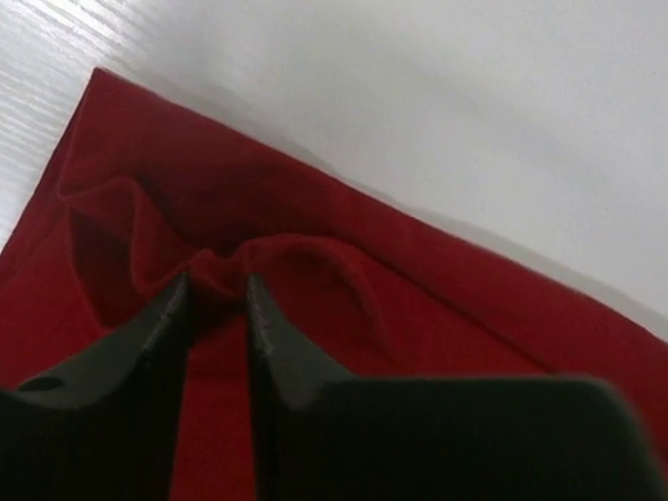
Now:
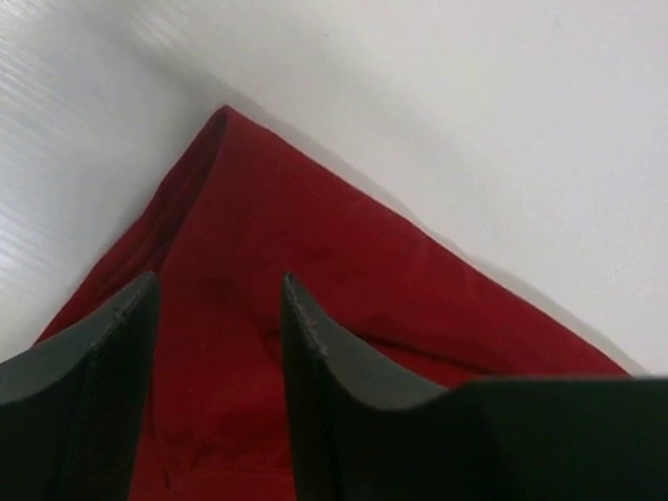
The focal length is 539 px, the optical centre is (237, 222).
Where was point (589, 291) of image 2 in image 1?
[573, 234]
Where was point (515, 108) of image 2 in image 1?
[423, 34]
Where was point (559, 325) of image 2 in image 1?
[536, 275]
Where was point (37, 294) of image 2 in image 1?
out of view
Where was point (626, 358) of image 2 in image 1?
[645, 310]
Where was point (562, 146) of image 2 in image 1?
[493, 70]
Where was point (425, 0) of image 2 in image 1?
out of view
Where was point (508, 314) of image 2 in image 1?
[464, 266]
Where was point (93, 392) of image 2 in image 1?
on the gripper
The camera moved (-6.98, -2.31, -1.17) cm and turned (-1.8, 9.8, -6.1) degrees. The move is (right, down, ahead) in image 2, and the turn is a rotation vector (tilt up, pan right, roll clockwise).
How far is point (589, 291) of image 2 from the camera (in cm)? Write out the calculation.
Match in image 1: (573, 234)
Lens distortion: small
Corrected for the turn = (573, 234) rotated by (1.8, -9.8, 6.1) degrees = (454, 245)
Parallax in x = 454 − 589 = -135 px
Pixels from centre = 454 − 237 = 217 px
Depth = (focal length × move right − pixels from centre × move ahead) / parallax = (539 × (-6.98) − 217 × (-1.17)) / (-135) = (-3762.22 − (-253.89)) / (-135) = -3508.33 / (-135) = 26.0 cm
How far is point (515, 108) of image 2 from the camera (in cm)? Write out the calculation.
Match in image 1: (423, 34)
Lens distortion: small
Corrected for the turn = (423, 34) rotated by (1.8, -9.8, 6.1) degrees = (345, 39)
Parallax in x = 345 − 515 = -170 px
Pixels from centre = 345 − 237 = 108 px
Depth = (focal length × move right − pixels from centre × move ahead) / parallax = (539 × (-6.98) − 108 × (-1.17)) / (-170) = (-3762.22 − (-126.36)) / (-170) = -3635.86 / (-170) = 21.4 cm
